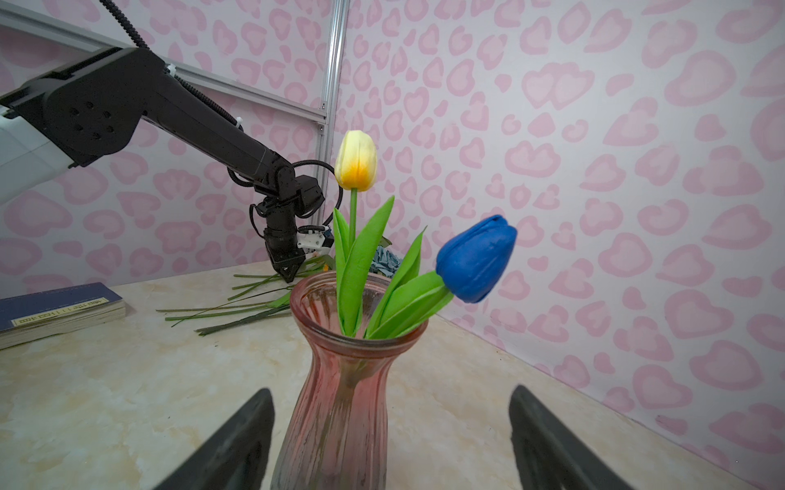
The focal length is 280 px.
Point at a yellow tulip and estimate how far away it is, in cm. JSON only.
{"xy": [355, 162], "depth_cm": 20.8}
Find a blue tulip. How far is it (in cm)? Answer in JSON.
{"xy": [472, 257], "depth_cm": 13.4}
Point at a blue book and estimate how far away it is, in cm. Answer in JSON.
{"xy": [83, 301], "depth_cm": 43.4}
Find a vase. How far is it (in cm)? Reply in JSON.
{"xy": [333, 450], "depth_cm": 19.4}
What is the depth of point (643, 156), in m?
0.454
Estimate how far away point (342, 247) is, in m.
0.224
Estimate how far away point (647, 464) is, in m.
0.386
